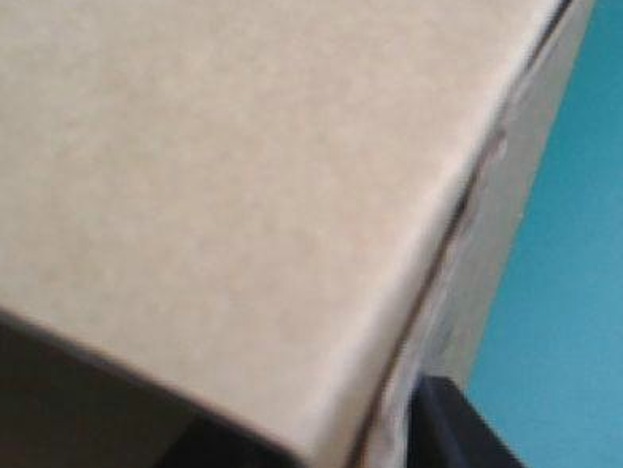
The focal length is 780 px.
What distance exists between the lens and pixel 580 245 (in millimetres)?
298

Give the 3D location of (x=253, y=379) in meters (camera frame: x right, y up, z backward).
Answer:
(-0.006, -0.015, -0.081)

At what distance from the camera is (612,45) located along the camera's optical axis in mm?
367

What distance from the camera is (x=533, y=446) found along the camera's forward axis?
0.829 feet

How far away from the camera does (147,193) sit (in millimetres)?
96

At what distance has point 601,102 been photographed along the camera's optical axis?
344 millimetres

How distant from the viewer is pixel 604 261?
29.4 cm

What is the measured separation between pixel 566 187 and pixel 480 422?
233 mm

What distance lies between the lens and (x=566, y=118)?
34.0 centimetres

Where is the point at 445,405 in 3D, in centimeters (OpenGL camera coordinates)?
(1.8, -2.3, -10.7)

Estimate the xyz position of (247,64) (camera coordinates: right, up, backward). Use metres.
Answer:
(-0.009, 0.024, -0.112)

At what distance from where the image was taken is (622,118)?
338 mm

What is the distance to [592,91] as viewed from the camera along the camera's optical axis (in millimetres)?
349
